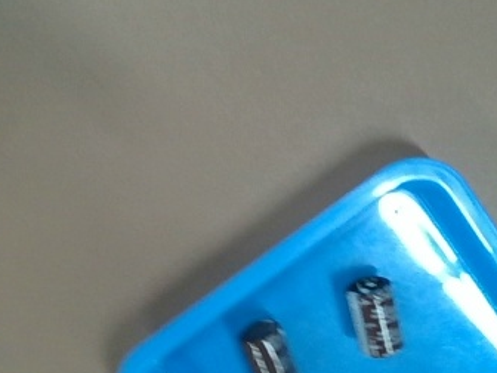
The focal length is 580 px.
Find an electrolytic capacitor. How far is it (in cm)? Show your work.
Position in the image: (372, 308)
Edges: (365, 277), (382, 357)
Apparent span = √((382 - 365)² + (357 - 277)²) = 82 px
Real span ≈ 5.3 cm
Depth = focal length · real span / apparent span = 580 · 5.3 / 82 = 37.5 cm
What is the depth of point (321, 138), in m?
0.372
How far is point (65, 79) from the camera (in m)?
0.362
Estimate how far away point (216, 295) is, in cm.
36.2
